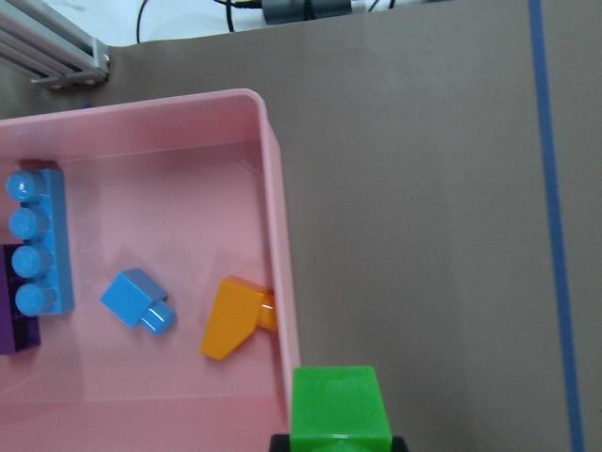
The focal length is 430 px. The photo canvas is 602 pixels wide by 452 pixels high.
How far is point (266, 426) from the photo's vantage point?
33.2 cm

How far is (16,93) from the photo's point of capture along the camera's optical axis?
0.405 metres

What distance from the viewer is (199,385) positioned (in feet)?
1.216

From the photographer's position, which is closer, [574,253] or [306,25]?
[574,253]

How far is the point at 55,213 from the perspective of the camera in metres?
0.379

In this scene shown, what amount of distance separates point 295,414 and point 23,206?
1.120ft

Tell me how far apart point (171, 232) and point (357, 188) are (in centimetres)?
16.6

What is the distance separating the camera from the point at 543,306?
0.341 meters

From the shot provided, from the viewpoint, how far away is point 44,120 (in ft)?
0.901

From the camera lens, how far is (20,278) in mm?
369

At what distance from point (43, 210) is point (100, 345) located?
12.7 cm

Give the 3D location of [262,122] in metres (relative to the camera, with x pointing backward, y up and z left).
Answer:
(-0.273, 0.064, 0.025)

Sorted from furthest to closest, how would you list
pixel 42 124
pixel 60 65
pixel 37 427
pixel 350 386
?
pixel 37 427
pixel 60 65
pixel 42 124
pixel 350 386

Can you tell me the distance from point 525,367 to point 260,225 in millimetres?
241

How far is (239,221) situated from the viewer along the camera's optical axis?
1.223ft

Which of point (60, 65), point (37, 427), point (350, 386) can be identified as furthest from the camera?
point (37, 427)

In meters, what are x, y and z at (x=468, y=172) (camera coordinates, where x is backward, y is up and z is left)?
(-0.353, 0.042, -0.135)

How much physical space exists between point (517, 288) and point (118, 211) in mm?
342

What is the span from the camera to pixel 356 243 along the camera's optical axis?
14.21 inches

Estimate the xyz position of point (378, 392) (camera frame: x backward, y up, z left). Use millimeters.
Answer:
(-144, -56, -25)

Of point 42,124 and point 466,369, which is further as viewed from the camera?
point 466,369

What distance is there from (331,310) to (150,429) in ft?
0.558

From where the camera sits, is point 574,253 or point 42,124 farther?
point 574,253
